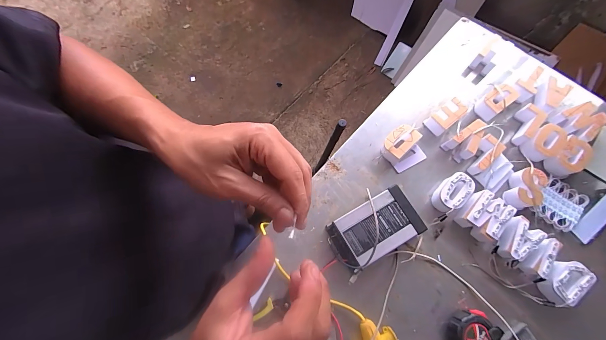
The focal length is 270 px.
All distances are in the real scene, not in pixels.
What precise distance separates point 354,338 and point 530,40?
162.3 cm

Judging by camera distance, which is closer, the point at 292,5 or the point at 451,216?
the point at 451,216

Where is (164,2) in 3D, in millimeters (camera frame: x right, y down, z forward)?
(-930, -1128, 1848)

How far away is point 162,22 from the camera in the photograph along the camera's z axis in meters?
1.834

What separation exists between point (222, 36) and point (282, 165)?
1.795 metres

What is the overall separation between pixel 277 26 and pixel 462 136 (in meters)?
1.477

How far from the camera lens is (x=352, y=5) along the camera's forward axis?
1719mm

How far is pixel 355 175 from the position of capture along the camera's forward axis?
65.3 centimetres

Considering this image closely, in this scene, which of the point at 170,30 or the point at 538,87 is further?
the point at 170,30

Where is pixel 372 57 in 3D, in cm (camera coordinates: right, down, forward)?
(41.8, -67.5, 164.4)

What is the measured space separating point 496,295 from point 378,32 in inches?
61.37

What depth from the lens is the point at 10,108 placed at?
194 mm

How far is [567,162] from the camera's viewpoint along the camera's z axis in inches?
24.43

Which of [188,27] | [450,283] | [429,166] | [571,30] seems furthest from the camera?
[188,27]

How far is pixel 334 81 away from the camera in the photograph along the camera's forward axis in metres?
1.632

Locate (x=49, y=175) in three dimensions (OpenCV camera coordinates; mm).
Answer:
(-190, 4, 205)

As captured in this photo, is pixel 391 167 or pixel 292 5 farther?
pixel 292 5

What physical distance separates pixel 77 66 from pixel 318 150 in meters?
1.253

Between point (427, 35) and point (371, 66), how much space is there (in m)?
0.330

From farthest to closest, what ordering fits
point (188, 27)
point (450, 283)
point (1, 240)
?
point (188, 27) → point (450, 283) → point (1, 240)

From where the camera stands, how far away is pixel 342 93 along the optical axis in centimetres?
159.0

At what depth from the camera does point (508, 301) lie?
1.880ft

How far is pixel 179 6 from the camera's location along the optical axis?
183.9 centimetres
